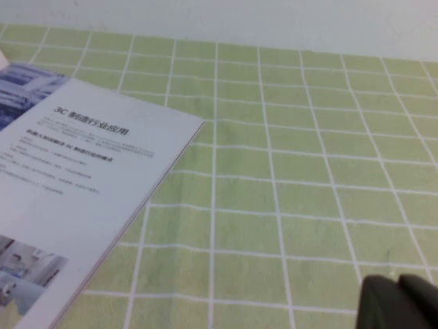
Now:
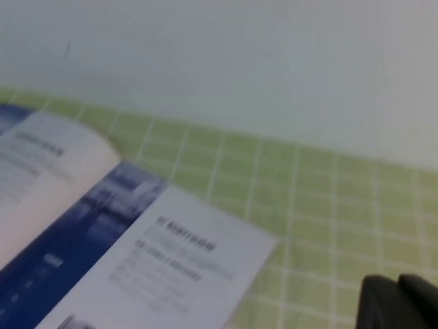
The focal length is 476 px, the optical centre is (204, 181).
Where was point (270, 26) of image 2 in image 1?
out of view
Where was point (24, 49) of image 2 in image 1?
out of view
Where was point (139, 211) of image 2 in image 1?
[32, 103]
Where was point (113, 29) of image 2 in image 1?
out of view
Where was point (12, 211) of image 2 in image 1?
out of view
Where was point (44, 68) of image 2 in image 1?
out of view
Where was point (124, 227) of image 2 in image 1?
[11, 118]
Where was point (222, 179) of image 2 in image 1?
[135, 75]
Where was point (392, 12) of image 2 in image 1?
out of view
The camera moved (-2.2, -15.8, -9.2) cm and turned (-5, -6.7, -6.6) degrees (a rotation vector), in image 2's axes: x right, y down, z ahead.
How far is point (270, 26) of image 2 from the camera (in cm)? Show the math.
In image 1: out of view, so can't triangulate
Depth by eye ≈ 52.1 cm
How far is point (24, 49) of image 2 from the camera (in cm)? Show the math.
In image 1: out of view, so can't triangulate
Depth by eye ≈ 61.3 cm
